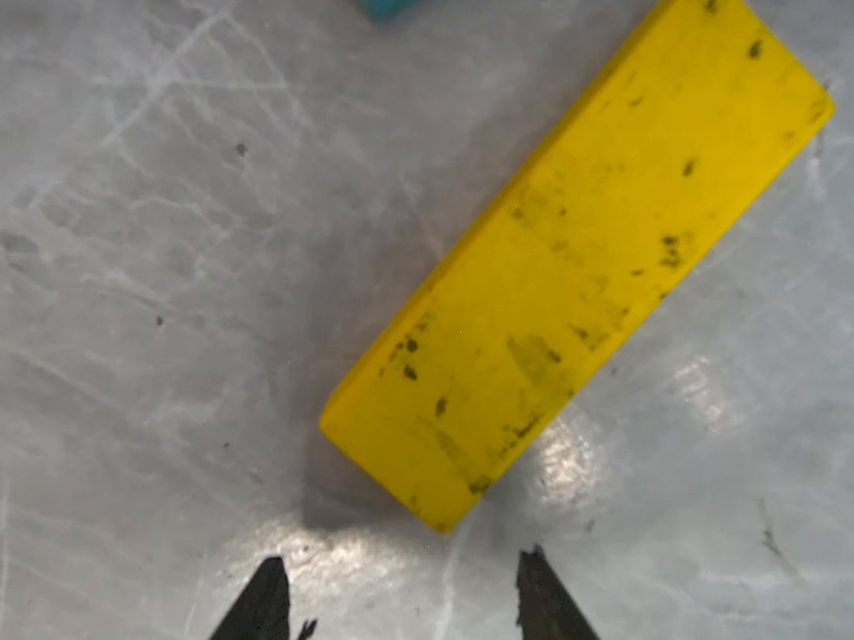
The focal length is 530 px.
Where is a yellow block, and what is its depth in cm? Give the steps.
Position in the image: (700, 111)
Edges: (370, 474), (770, 32)
Span in pixels = √((770 - 370)² + (474 - 32)²) = 596 px
Actual span ≈ 9.1 cm
Depth = focal length · actual span / span in pixels = 530 · 9.1 / 596 = 8.1 cm
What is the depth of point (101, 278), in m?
0.101
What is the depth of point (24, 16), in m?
0.093
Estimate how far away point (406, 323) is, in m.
0.089
